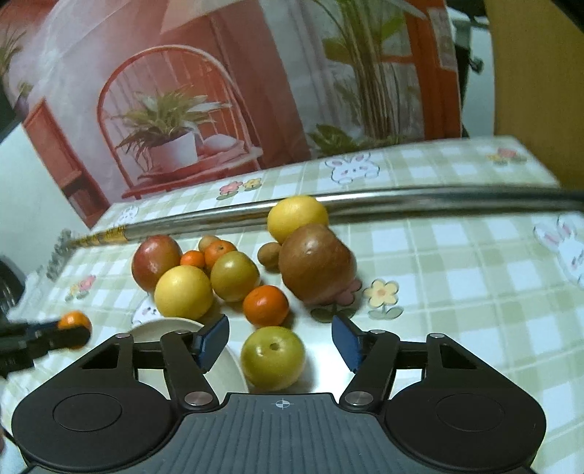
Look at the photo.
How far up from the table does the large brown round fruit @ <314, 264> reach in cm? About 5.8 centimetres
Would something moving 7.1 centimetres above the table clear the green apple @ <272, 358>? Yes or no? Yes
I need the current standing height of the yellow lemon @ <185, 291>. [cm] About 4.8 centimetres
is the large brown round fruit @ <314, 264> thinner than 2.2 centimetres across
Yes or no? No
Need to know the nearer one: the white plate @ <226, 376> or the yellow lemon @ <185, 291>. The white plate
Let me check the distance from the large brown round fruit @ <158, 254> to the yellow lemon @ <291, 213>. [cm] About 15.0 centimetres
